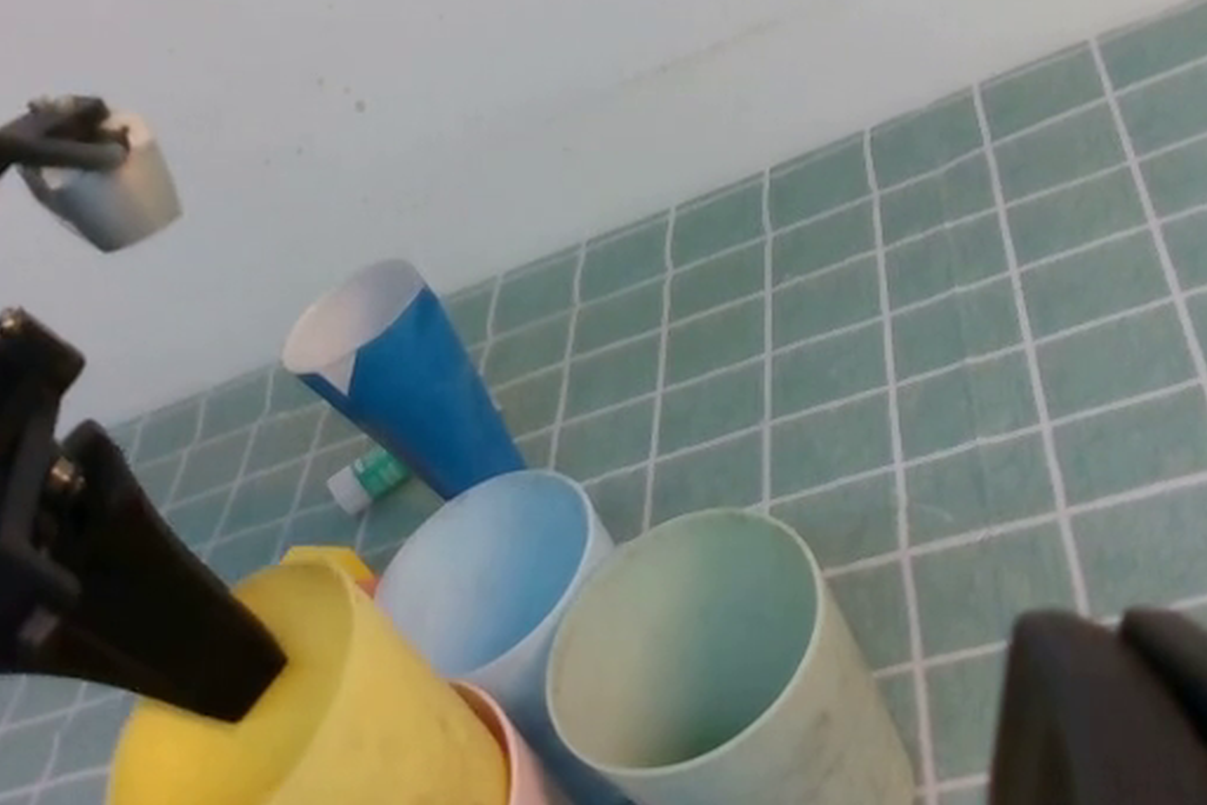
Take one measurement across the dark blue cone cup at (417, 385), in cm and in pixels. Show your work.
Actual span ≈ 4.7 cm
Opposite edges: (361, 427), (467, 349)
Span in the image = √((467 − 361)² + (427 − 349)²) = 132 px
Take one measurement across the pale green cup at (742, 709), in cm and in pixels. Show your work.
Actual span ≈ 7.6 cm
Opposite edges: (605, 778), (860, 651)
Span in the image = √((860 − 605)² + (778 − 651)²) = 285 px
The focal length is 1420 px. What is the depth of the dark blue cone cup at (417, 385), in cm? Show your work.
Depth = focal length × actual span / span in the image = 1420 × 4.7 / 132 = 50.6 cm
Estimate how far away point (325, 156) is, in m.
0.721
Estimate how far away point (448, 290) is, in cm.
76.1
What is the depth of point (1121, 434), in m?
0.462
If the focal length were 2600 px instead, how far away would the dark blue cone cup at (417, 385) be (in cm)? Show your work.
Depth = focal length × actual span / span in the image = 2600 × 4.7 / 132 = 92.6 cm
